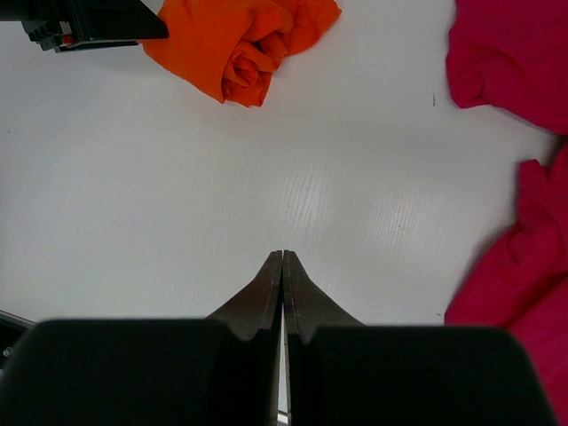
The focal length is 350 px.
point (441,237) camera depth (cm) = 39.3
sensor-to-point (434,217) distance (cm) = 39.3
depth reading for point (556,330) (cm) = 34.5
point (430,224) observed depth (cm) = 39.4
